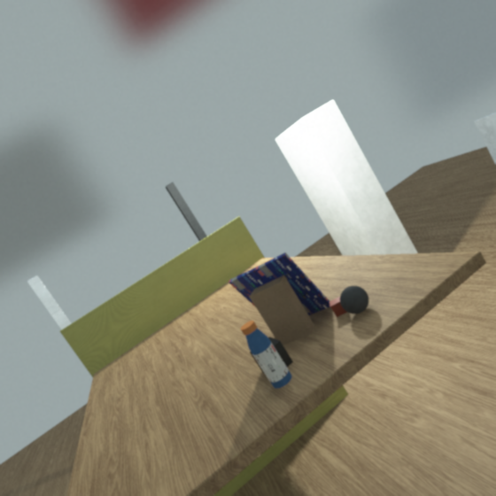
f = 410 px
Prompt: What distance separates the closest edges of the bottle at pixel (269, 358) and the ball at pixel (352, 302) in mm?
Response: Around 182 millimetres

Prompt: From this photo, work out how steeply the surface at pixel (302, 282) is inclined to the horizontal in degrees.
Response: Around 64°

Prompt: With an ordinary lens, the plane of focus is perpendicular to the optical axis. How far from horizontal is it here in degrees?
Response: Around 82°

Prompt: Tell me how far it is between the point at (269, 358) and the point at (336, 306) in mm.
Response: Around 232 millimetres

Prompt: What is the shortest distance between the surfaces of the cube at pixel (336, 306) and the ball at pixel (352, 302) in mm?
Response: Around 9 millimetres

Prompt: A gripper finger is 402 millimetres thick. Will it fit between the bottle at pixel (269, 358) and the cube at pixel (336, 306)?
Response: No

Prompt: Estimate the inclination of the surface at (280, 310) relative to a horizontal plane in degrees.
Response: Around 90°

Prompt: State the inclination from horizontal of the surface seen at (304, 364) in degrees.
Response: Around 0°

